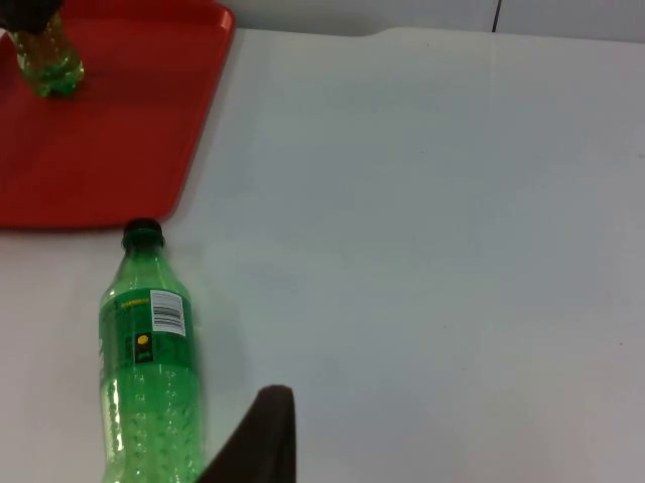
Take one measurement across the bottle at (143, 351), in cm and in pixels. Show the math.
Real size ≈ 5.7 cm
Edges: (101, 352), (193, 350)
Apparent size = √((193 − 101)² + (352 − 350)²) = 92 px
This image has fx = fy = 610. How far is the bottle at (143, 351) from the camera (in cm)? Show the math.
Depth = focal length × real size ÷ apparent size = 610 × 5.7 ÷ 92 = 37.8 cm
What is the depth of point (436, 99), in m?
0.626
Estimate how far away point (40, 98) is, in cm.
63.0
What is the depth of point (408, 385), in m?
0.424
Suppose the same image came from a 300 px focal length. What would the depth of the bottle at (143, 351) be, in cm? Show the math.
Depth = focal length × real size ÷ apparent size = 300 × 5.7 ÷ 92 = 18.6 cm
